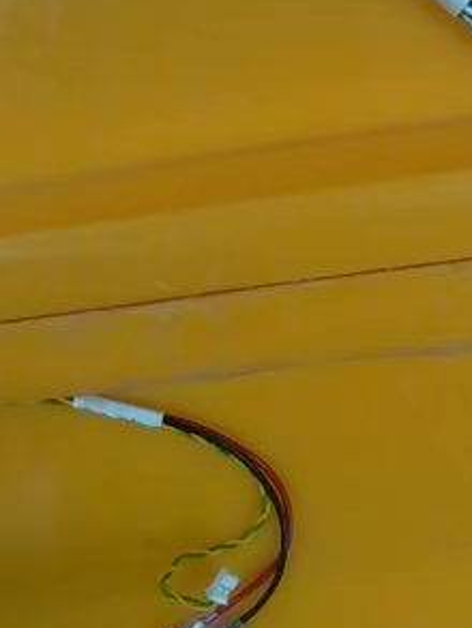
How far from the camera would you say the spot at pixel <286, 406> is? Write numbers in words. twenty-two centimetres
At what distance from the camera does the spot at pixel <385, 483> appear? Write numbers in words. twenty-three centimetres
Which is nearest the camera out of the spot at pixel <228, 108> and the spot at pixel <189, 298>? the spot at pixel <189, 298>
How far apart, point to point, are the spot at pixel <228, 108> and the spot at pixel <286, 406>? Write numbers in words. eight centimetres
